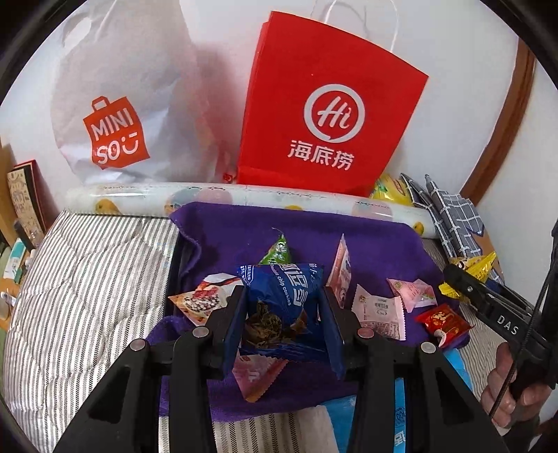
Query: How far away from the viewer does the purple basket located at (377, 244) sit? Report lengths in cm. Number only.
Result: 29.8
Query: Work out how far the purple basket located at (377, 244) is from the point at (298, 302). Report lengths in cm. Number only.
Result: 23.4
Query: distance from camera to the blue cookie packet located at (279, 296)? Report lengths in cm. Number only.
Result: 10.5
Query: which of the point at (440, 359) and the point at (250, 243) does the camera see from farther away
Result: point at (250, 243)
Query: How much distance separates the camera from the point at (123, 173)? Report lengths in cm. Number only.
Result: 20.7
